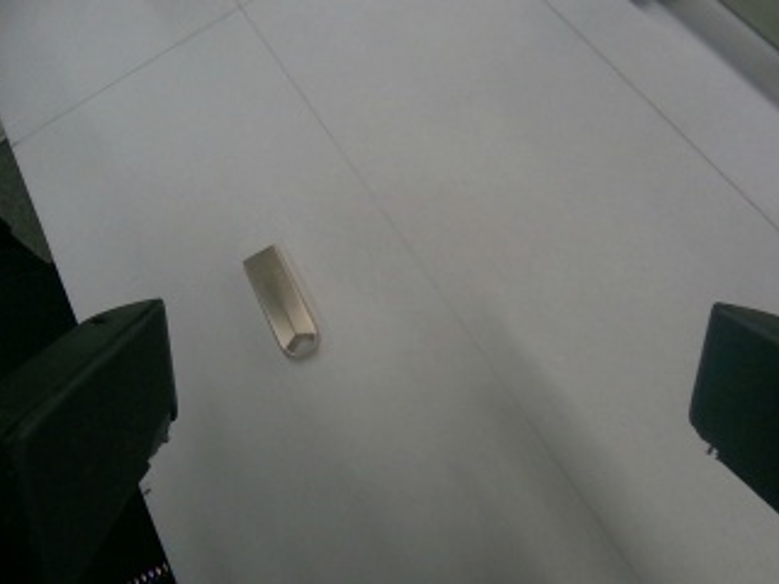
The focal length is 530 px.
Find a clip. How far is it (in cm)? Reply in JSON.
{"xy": [283, 302], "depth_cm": 16.6}
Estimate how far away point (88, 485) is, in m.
0.07
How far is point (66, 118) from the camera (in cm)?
20.8
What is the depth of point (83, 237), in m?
0.19
